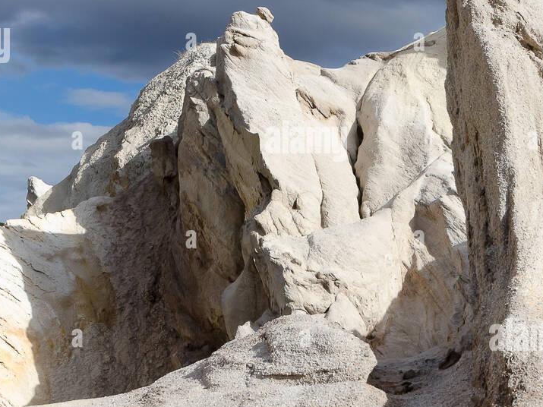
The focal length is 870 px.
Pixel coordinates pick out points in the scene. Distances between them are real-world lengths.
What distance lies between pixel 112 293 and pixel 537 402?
35.1 ft

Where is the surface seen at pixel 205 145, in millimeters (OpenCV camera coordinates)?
(-1168, -1031, 15503)

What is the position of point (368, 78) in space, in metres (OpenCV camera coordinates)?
(2.04, -2.62, 18.19)

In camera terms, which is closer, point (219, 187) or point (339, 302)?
point (339, 302)

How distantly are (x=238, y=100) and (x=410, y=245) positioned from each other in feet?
12.5

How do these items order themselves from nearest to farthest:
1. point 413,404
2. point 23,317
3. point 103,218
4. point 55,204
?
1. point 413,404
2. point 23,317
3. point 103,218
4. point 55,204

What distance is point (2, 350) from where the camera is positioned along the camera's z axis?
1330 centimetres

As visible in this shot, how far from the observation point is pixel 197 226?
15.5 meters

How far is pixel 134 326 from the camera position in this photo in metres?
15.9

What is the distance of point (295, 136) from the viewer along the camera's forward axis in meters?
14.2

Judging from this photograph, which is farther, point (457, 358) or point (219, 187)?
point (219, 187)

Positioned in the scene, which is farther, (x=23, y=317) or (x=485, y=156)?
(x=23, y=317)

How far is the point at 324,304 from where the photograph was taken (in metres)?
11.3

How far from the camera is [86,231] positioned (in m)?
16.1

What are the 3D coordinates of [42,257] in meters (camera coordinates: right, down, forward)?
(-3.86, 0.91, 14.91)

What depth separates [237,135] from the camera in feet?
46.9

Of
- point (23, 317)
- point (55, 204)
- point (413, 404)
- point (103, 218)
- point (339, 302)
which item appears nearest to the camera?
point (413, 404)

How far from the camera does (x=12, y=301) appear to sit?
13800 millimetres

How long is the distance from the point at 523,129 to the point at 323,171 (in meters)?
6.10

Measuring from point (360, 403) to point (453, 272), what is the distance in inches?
196

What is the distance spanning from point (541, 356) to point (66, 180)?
618 inches

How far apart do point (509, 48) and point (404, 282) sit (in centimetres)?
436

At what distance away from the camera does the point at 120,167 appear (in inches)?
715
